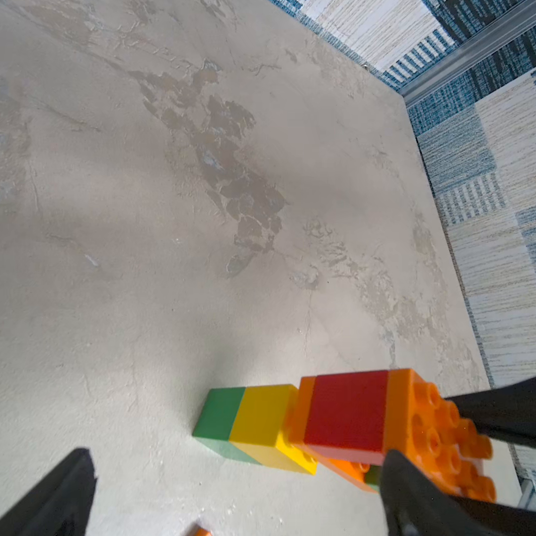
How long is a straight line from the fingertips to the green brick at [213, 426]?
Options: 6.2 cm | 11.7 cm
11.7 cm
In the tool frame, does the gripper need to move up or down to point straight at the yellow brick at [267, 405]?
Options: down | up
down
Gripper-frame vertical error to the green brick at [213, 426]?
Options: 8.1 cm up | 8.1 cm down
8.1 cm down
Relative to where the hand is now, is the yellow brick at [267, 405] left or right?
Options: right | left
right
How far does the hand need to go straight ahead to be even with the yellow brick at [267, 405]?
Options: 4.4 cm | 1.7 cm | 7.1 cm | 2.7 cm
7.1 cm
